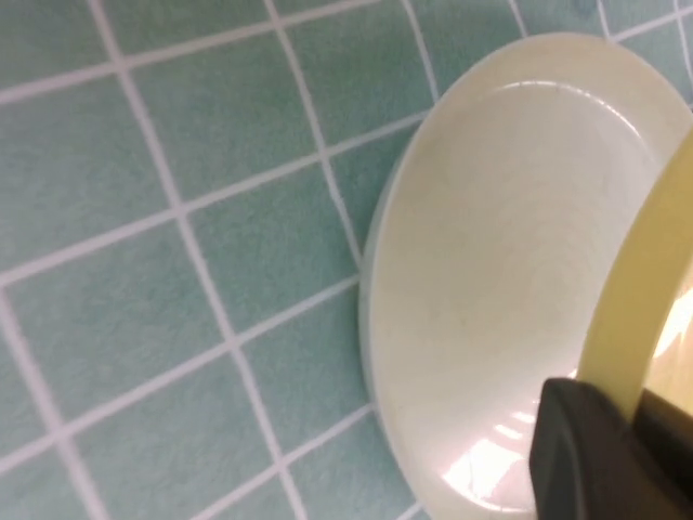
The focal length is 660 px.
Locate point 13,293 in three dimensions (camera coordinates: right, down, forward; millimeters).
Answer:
(-89, 7, 177)

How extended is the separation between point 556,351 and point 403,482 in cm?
8.4

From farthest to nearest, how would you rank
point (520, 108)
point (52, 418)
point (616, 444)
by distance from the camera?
point (520, 108)
point (52, 418)
point (616, 444)

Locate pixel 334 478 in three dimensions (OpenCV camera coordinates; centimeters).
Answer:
(-0.5, 7.0, 21.9)

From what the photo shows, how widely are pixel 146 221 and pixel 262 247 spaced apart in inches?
1.42

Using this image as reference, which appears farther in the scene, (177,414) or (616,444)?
(177,414)

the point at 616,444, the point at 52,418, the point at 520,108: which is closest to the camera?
the point at 616,444

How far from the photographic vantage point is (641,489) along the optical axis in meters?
0.078

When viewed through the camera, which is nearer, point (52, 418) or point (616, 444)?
point (616, 444)

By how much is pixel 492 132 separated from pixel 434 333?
0.080m

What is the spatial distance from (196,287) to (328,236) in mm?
48

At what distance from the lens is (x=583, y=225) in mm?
273

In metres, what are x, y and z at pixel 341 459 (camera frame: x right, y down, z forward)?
(-0.003, 0.065, 0.220)

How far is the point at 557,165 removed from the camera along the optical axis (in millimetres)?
266

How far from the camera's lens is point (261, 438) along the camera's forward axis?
207 millimetres

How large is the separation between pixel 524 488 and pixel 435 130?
14.2 centimetres

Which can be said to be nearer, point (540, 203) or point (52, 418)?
point (52, 418)

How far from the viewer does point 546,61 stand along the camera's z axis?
254mm

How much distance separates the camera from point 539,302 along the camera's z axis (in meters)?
0.262

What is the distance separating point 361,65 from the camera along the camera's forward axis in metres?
0.229

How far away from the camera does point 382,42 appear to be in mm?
234

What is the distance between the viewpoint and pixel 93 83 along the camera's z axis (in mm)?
188

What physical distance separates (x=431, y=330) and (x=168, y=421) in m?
0.096
